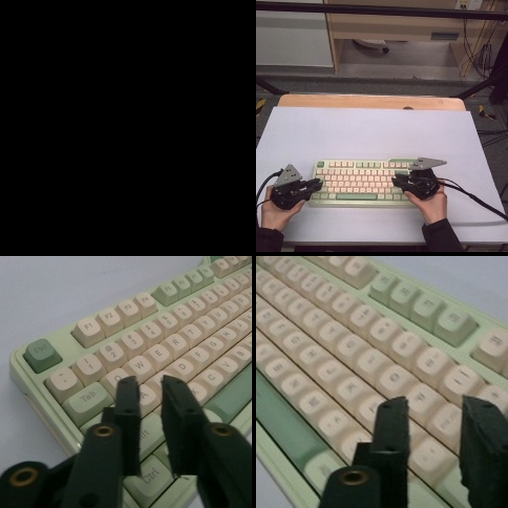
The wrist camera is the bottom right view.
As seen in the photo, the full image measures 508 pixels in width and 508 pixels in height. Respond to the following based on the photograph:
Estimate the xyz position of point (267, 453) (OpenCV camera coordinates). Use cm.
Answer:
(-5.8, 3.7, 17.3)

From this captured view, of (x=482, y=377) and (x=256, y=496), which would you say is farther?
(x=256, y=496)

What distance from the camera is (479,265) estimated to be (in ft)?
0.855

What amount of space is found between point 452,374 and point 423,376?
16mm

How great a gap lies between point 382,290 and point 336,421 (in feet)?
0.295

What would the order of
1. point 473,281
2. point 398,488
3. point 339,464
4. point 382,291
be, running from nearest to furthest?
point 398,488 < point 339,464 < point 382,291 < point 473,281

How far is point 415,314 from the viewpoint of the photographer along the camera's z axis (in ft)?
0.630

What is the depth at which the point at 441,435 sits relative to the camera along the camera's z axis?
0.149 m

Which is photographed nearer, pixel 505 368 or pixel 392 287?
pixel 505 368

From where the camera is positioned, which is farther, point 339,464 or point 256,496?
point 256,496

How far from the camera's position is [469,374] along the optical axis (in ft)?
0.517

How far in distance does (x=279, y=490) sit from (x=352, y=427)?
5.9 centimetres

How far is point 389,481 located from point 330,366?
0.399 ft

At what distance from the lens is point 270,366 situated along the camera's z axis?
0.201 metres

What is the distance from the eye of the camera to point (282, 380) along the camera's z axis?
0.638 ft

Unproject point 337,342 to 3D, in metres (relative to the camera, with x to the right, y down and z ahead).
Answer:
(-0.026, -0.023, 0.202)

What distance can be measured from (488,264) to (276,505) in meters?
0.227

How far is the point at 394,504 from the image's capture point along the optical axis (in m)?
0.077

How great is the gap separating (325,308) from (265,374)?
0.058 metres

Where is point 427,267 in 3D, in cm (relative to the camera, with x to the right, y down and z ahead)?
(3.8, -9.3, 27.5)

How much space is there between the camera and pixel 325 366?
0.190 m

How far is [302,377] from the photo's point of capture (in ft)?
0.624

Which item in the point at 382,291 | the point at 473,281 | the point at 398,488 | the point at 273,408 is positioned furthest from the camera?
the point at 473,281
